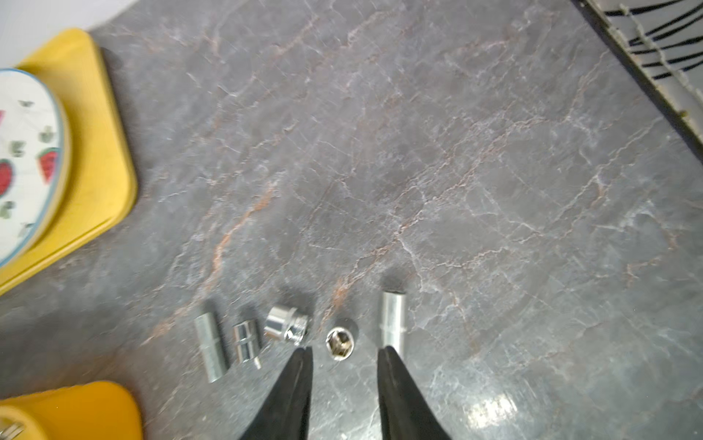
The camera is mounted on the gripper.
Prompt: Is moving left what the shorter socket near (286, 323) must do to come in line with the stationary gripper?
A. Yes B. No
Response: B

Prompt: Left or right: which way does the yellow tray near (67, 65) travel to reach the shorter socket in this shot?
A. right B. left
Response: A

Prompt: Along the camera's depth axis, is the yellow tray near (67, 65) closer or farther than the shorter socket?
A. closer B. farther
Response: B

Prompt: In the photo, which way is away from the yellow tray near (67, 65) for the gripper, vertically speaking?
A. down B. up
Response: A

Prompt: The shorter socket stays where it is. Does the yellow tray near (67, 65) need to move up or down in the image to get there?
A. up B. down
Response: B

